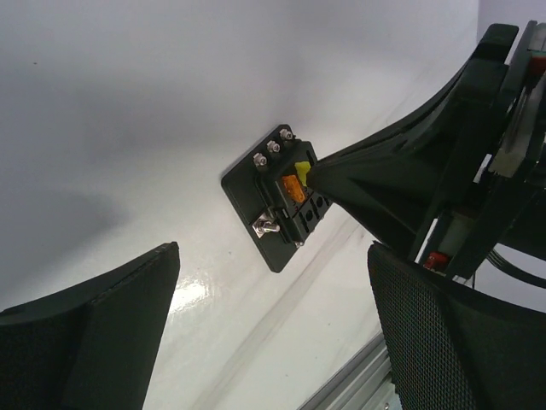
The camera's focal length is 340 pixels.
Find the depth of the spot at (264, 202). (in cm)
~22.4 centimetres.
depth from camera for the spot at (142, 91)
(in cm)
~16.4 centimetres.
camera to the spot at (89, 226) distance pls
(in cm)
~15.2 centimetres.
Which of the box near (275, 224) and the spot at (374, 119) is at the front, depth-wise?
The box near (275, 224).
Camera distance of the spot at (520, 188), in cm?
~10.4 centimetres.
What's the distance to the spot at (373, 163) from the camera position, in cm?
~16.0 centimetres.
